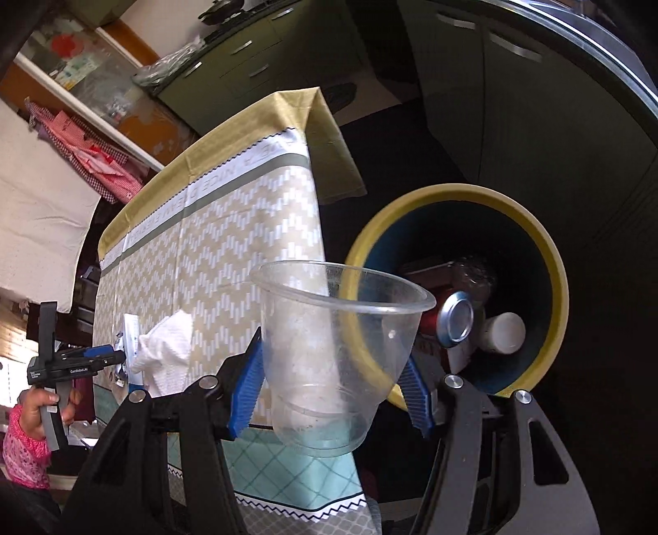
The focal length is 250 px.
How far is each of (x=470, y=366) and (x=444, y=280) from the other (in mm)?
126

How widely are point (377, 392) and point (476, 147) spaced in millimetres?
802

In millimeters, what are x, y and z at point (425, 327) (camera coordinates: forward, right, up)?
(258, 107, -61)

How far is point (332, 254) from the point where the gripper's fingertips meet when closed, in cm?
86.5

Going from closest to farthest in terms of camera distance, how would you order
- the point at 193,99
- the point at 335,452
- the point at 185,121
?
1. the point at 335,452
2. the point at 193,99
3. the point at 185,121

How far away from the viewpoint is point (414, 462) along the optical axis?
637 mm

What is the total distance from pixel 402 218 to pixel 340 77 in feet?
5.736

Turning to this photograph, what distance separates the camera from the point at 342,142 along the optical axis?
43.6 cm

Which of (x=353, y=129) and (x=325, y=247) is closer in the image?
(x=325, y=247)

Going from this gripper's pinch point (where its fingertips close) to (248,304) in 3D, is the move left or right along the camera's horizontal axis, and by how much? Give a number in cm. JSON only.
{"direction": "left", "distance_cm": 7.7}

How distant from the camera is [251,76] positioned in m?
1.237

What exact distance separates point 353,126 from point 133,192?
1.289 m

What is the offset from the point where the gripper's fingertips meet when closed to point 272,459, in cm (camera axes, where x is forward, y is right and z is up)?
(4.6, -4.9, -12.8)

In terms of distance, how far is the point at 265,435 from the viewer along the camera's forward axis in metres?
0.186

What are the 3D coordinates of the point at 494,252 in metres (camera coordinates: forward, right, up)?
(0.257, 0.201, 0.023)

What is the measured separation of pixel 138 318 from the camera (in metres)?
0.314

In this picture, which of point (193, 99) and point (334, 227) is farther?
point (193, 99)

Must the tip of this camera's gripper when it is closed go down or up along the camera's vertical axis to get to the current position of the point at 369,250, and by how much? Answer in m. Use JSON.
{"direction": "up", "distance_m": 0.059}

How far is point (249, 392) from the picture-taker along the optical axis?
0.081 metres

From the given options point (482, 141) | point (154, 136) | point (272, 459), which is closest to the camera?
point (272, 459)

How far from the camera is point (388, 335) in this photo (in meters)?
0.076

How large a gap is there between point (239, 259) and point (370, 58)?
1485 mm

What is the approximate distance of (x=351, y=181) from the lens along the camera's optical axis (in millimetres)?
526

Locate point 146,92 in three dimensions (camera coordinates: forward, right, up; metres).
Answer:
(1.017, -1.179, 1.168)

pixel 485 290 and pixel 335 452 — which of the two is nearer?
pixel 335 452

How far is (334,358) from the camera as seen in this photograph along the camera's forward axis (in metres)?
0.077

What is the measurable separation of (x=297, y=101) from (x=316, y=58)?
1.441 meters
